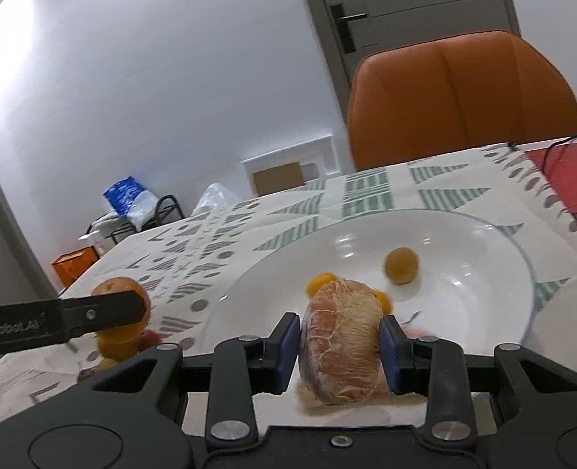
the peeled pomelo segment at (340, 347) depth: 11.7 centimetres
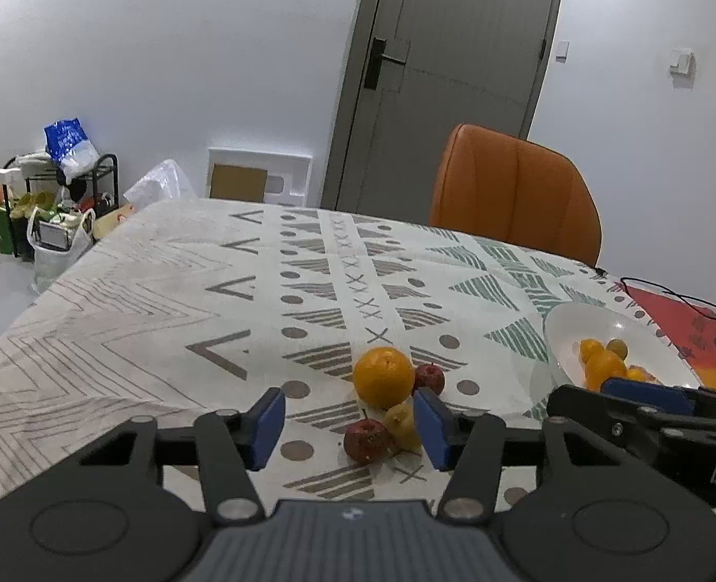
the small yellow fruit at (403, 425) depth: 20.7 centimetres
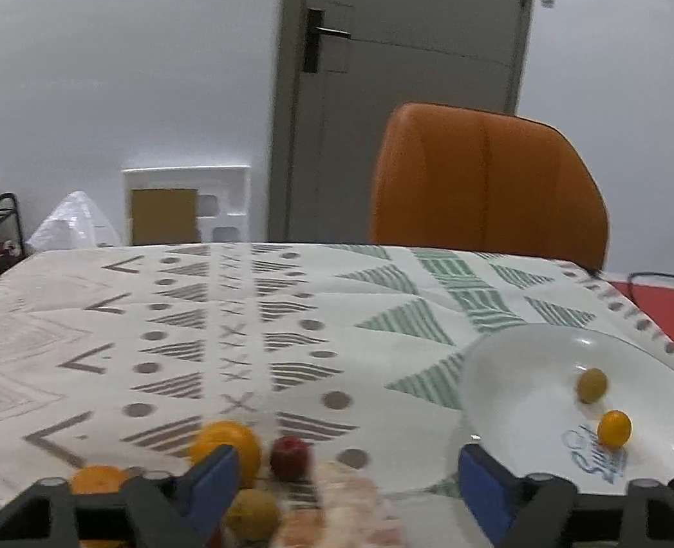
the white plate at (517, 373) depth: 31.3 centimetres
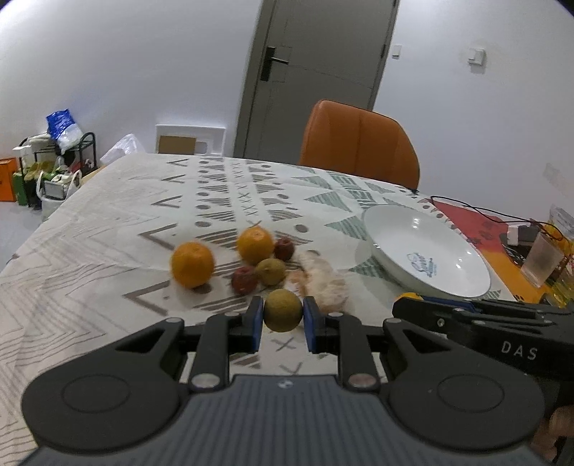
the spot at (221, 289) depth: 23.8 centimetres
